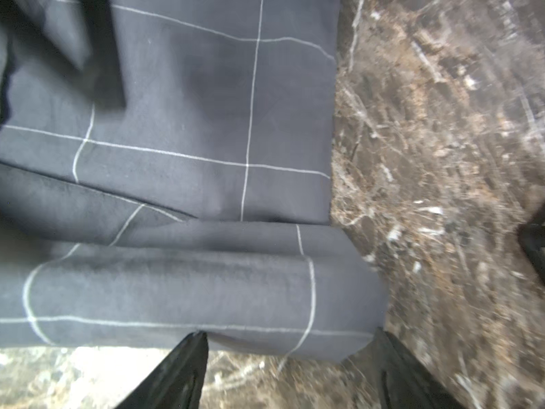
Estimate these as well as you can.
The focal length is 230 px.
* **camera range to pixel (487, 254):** 19 cm
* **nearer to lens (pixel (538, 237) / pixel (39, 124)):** pixel (39, 124)
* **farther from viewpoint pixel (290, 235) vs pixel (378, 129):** pixel (378, 129)
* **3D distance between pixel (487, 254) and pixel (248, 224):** 21 cm
